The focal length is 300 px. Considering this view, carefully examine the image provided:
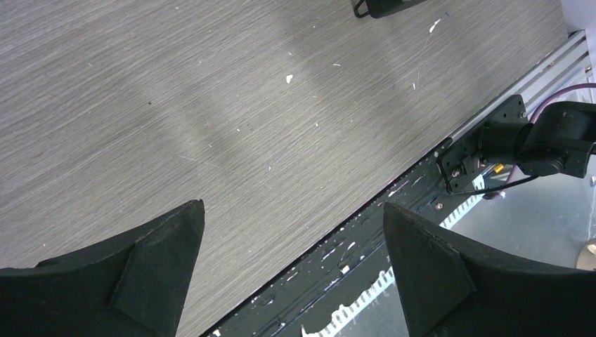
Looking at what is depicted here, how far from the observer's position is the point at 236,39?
0.32 m

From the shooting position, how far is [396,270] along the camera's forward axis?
0.422 ft

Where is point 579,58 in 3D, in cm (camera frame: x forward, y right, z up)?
(55.9, 52.3, 20.8)

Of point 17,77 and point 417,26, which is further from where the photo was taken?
point 417,26

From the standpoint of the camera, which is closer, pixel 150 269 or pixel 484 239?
pixel 150 269

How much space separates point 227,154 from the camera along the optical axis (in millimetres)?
330

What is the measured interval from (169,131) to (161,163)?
0.03 metres

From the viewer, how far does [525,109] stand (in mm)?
518

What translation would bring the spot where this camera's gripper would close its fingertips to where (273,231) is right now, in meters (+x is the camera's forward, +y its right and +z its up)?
(0.214, -0.027, -0.055)

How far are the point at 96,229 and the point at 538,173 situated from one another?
1.704 ft

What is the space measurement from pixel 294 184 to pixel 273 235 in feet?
0.22

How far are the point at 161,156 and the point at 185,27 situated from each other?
0.13 m

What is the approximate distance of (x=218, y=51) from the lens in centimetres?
31.2

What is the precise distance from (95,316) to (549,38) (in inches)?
28.04

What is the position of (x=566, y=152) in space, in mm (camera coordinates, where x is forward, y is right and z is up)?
(350, 313, 22)

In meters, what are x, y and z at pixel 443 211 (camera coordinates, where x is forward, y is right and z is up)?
(0.467, 0.225, -0.064)

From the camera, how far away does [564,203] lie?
23.69 inches

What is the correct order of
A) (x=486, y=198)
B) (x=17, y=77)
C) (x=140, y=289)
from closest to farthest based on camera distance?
(x=140, y=289), (x=17, y=77), (x=486, y=198)

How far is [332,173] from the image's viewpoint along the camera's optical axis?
15.14 inches

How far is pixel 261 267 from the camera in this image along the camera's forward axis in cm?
36.3

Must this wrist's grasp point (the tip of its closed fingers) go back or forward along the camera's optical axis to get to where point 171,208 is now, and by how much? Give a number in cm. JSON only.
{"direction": "forward", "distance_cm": 16.5}

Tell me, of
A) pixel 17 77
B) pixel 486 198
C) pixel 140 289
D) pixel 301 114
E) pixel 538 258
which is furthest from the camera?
pixel 538 258

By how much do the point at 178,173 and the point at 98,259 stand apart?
9.80 inches

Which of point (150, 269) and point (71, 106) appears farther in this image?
point (71, 106)

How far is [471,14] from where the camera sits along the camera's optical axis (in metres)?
0.44

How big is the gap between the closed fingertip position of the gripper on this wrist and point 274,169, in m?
0.21

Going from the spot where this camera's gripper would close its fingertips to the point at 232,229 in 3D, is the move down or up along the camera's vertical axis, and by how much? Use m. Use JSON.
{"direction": "down", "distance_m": 0.049}
